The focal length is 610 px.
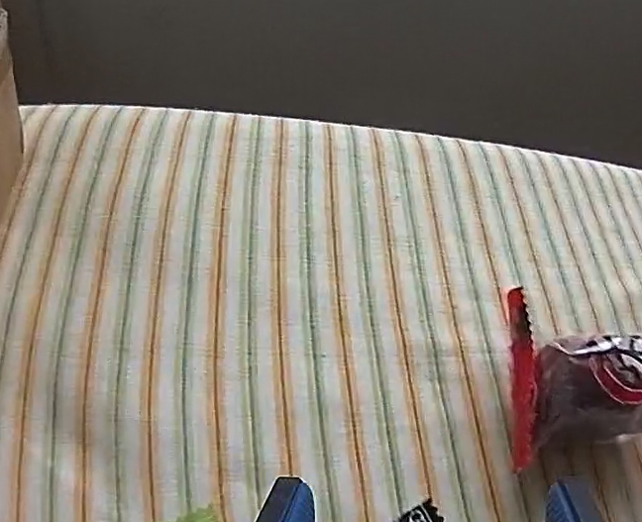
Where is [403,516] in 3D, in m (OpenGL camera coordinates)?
(0.020, -0.065, -0.144)

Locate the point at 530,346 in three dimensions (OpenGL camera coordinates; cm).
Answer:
(6.0, -2.4, -16.7)

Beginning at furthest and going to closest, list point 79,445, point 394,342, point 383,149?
1. point 383,149
2. point 394,342
3. point 79,445

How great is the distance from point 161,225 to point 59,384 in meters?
0.063

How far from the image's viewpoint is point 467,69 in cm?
66.4

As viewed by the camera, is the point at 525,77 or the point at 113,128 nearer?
the point at 113,128

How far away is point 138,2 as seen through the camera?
56.9cm

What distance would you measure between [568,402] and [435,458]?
0.135ft

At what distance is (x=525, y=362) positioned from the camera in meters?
0.166

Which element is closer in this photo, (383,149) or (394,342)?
(394,342)

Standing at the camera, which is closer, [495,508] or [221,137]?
[495,508]

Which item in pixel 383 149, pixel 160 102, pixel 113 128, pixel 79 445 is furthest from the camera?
pixel 160 102

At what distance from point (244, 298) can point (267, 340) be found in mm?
16

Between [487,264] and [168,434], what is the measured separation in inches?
4.89

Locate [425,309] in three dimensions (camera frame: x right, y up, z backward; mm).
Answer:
(34, -16, -195)

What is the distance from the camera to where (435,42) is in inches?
24.87

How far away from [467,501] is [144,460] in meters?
0.090

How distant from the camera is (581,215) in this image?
239mm

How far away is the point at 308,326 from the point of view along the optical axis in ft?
0.602

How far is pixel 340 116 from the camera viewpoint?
0.710 metres

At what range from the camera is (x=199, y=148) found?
0.729 feet

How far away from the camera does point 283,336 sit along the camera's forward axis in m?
0.180
